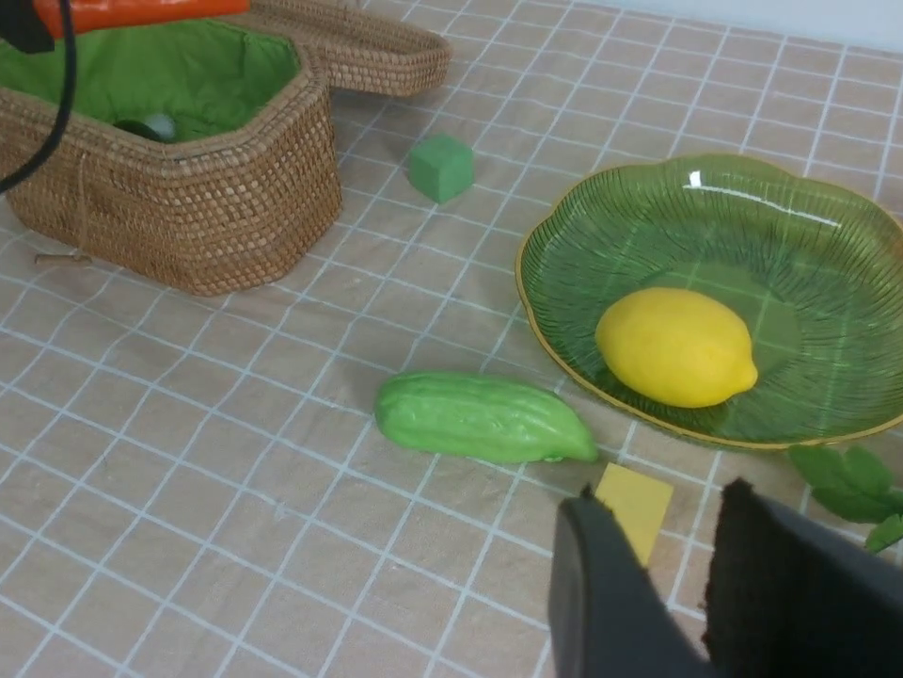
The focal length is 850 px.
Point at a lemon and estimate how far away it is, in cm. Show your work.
Position in the image: (672, 337)
Endpoints: (676, 288), (676, 406)
Size in pixels = 406 - 288 = 118 px
True size ≈ 6.9 cm
Distance from the camera = focal length × true size / size in pixels = 850 × 6.9 / 118 = 49.7 cm
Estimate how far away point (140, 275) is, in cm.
65.5
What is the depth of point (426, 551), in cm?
48.1
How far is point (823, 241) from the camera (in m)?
0.58
